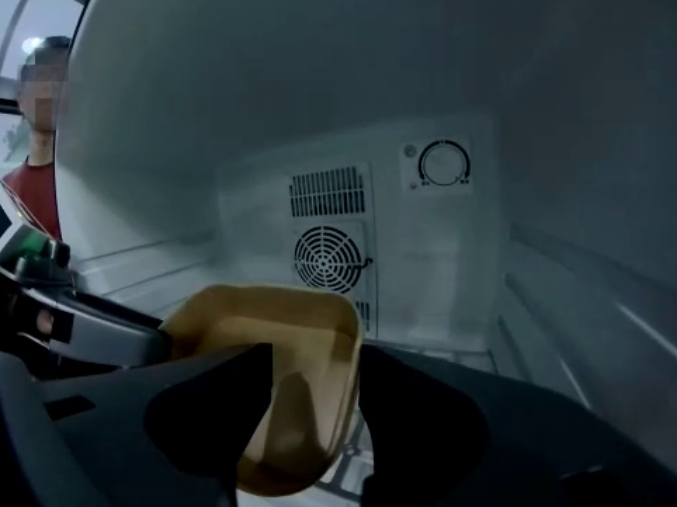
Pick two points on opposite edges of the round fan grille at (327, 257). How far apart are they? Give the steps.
Actual span ≈ 7.7 cm
Opposite edges: (296, 250), (363, 266)
Span in pixels = √((363 − 296)² + (266 − 250)²) = 69 px
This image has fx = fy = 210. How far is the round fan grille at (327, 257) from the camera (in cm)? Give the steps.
Depth = focal length × actual span / span in pixels = 210 × 7.7 / 69 = 23.4 cm
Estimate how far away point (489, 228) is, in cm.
15.1
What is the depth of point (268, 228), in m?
0.27
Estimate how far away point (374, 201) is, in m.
0.20
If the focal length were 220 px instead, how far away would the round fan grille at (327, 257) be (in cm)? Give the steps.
Depth = focal length × actual span / span in pixels = 220 × 7.7 / 69 = 24.6 cm
